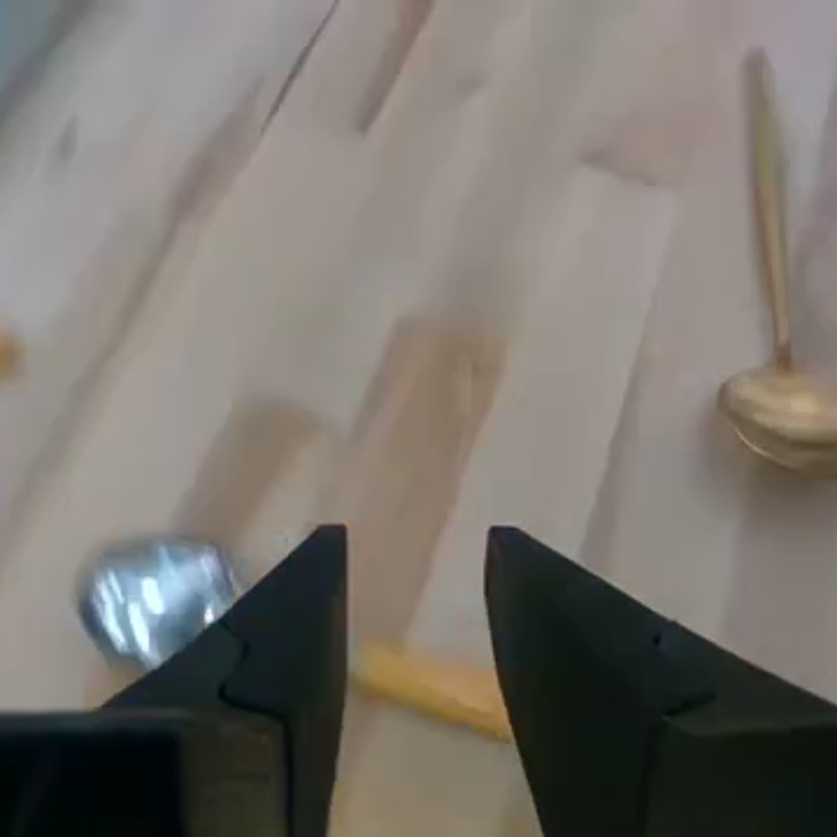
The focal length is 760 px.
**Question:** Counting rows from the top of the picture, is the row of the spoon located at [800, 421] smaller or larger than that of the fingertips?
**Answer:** smaller

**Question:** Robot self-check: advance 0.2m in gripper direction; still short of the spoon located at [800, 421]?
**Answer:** no

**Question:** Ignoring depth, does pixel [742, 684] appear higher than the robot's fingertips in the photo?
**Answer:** no

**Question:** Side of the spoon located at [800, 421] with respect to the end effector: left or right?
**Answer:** right

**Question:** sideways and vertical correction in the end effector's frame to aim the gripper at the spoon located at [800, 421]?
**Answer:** 0.137m to the right, 0.028m down

